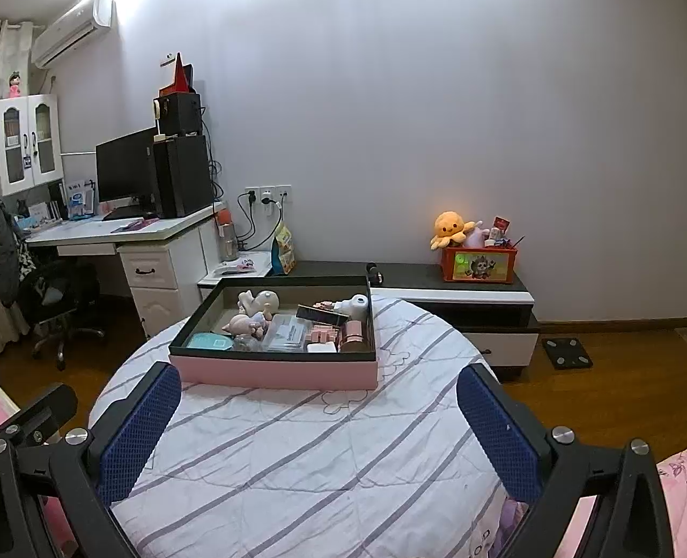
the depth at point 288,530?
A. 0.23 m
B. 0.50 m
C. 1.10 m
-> A.
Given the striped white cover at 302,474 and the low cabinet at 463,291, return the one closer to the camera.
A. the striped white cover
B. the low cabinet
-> A.
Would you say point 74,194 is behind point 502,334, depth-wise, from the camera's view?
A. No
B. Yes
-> B.
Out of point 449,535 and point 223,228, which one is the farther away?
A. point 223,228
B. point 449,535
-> A.
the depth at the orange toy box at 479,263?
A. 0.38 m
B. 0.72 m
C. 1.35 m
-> C.
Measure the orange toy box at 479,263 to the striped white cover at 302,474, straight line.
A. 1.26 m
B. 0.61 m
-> A.
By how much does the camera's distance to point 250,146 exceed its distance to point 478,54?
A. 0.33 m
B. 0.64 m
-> A.
